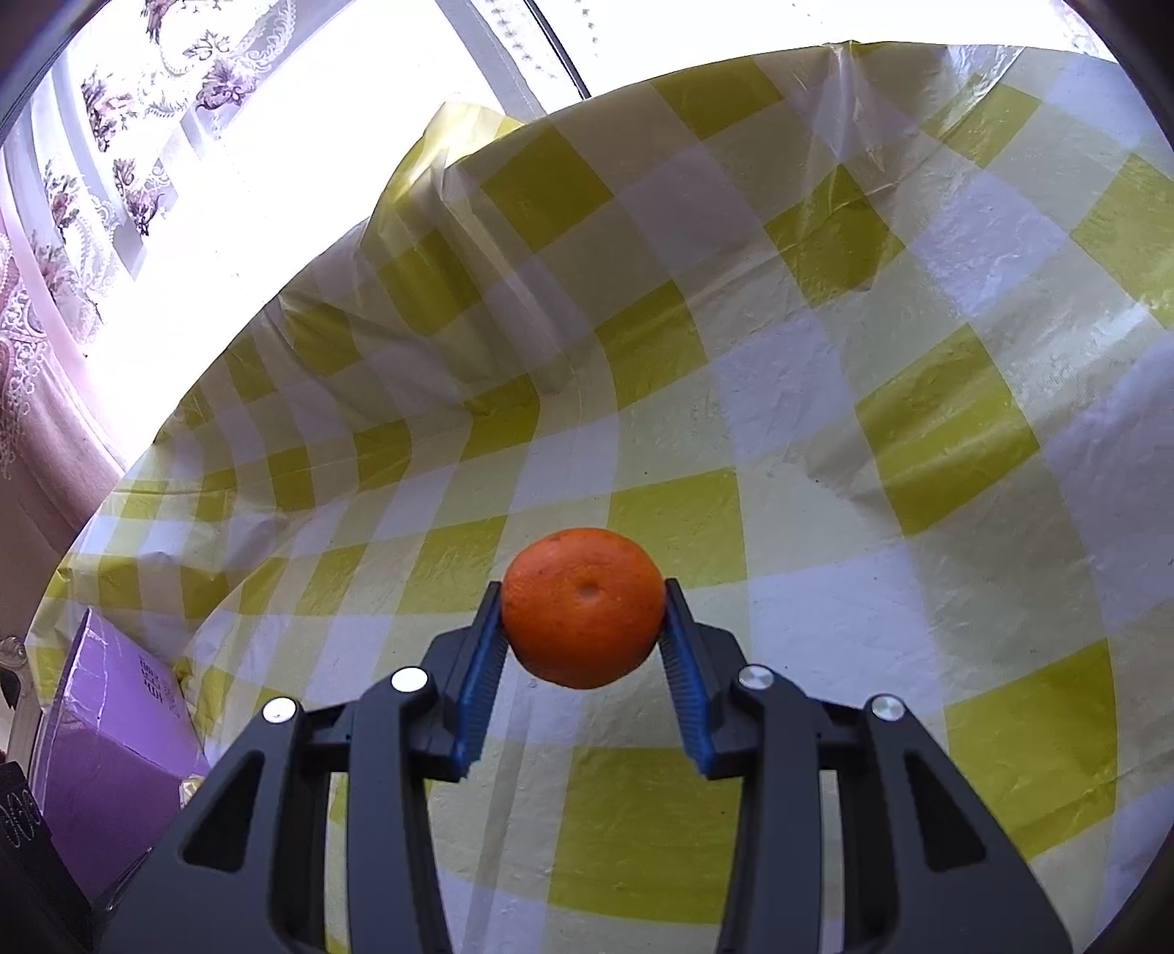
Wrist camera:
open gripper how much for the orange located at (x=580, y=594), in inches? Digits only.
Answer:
1.5
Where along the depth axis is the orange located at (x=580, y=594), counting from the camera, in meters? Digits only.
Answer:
0.101
